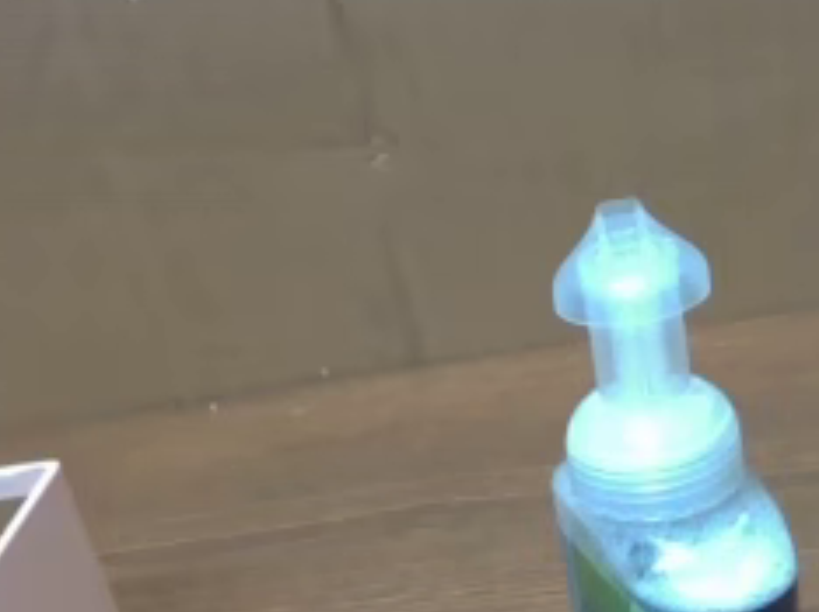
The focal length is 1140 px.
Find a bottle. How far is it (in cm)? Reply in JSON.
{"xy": [670, 515], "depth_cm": 26.6}
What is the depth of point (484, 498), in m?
0.502
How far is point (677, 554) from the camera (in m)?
0.264
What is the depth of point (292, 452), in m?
0.580
